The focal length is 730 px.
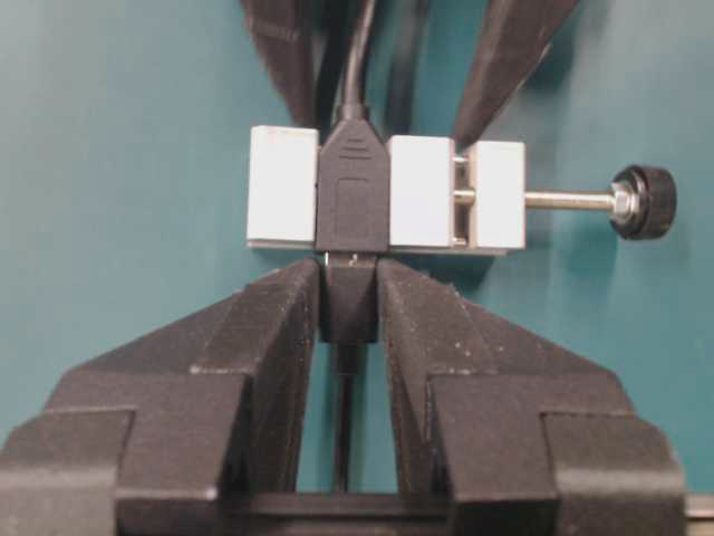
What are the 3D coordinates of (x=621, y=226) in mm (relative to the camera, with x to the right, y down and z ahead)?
(71, -14, 191)

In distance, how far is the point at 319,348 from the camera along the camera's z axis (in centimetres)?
19.0

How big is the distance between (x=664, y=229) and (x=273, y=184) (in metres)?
0.100

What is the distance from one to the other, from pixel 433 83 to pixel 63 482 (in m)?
0.160

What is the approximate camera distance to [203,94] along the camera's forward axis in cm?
19.0

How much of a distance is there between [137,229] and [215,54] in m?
0.051

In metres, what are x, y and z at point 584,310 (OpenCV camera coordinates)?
(0.064, 0.009, 0.199)

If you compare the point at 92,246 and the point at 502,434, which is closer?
the point at 502,434

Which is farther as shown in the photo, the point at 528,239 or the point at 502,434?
the point at 528,239

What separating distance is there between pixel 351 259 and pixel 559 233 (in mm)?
62

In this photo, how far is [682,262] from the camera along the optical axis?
205 millimetres

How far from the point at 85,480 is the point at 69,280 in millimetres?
122

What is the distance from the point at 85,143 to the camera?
183 mm

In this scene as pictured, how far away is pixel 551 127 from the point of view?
0.203 m

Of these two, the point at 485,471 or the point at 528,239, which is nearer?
the point at 485,471

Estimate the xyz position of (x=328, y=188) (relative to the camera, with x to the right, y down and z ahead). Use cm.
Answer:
(-0.6, -2.2, 17.9)

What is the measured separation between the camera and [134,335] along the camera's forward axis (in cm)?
18.0

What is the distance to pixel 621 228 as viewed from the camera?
191 mm

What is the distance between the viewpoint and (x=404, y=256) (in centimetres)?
19.5

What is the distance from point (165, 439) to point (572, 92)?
6.68 inches

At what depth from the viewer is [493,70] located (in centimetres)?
16.2
